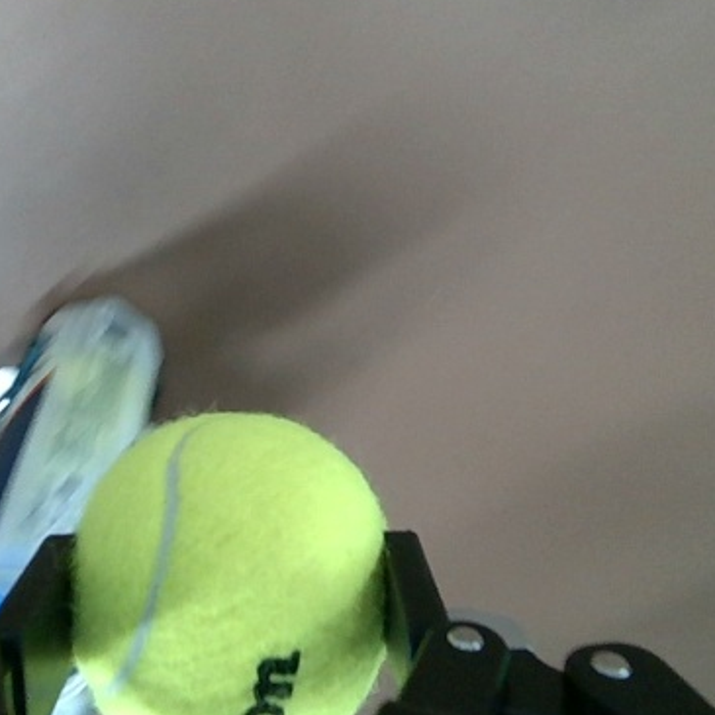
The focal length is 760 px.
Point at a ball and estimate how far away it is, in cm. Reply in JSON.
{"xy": [230, 571], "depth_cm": 12.5}
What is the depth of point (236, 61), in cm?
36.6
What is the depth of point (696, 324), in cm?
43.9
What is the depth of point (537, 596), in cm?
55.8
